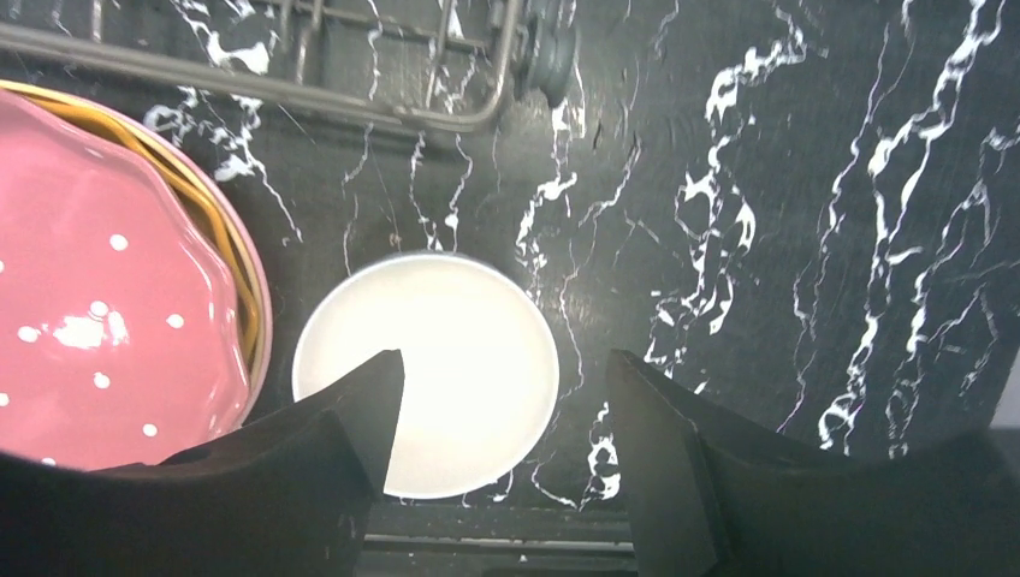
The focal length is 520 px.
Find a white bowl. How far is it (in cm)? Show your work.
Location: (430, 305)
Opposite edges: (345, 280), (520, 460)
Apparent size = sqrt((520 - 345)**2 + (460 - 280)**2) = 251 px
Real size ~ 11.5 cm
Depth = focal length * real size / apparent size = 520 * 11.5 / 251 = 23.8 cm
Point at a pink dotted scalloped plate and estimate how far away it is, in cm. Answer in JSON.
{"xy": [125, 379], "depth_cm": 22.8}
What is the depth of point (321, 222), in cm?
27.3
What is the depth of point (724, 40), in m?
0.28
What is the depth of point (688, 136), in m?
0.28
